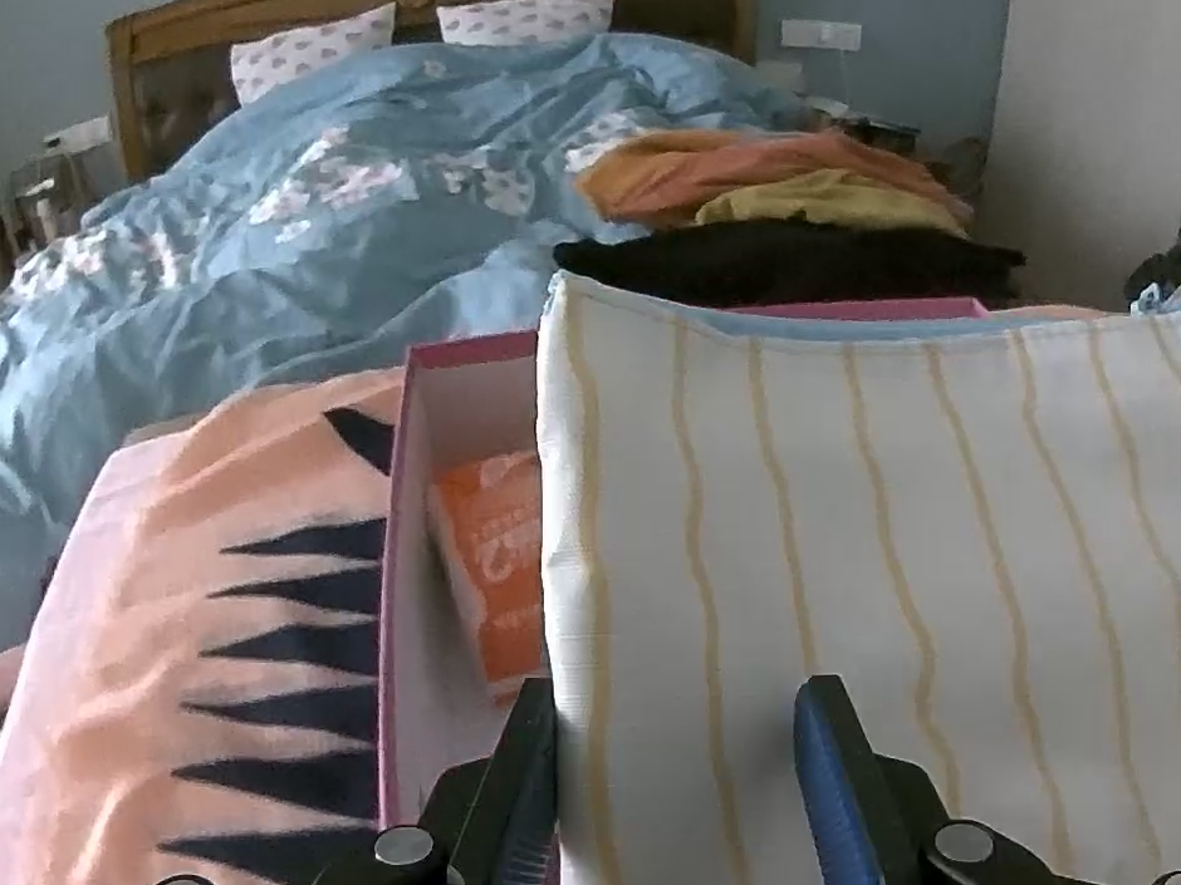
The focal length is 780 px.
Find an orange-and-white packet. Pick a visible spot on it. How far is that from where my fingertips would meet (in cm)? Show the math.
Where the fingertips would meet: pixel (682, 702), depth ≈ 13.1 cm
Orange-and-white packet: pixel (488, 586), depth ≈ 28.9 cm
Forward = object depth - fingertip depth = 28.9 - 13.1 = 15.8 cm
Right of the fingertips ≈ -7.5 cm
Down from the fingertips ≈ -0.2 cm
Total distance = √(forward² + right² + down²) = √(15.8² + (-7.5)² + (-0.2)²) = 17.5 cm
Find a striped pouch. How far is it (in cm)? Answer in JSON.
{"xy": [921, 599], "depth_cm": 14.0}
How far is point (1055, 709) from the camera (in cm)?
13.7
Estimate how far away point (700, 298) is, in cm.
82.9
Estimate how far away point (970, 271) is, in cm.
85.7
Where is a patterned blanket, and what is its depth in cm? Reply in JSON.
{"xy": [180, 624], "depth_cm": 34.4}
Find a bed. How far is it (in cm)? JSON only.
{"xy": [280, 247], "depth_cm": 89.7}
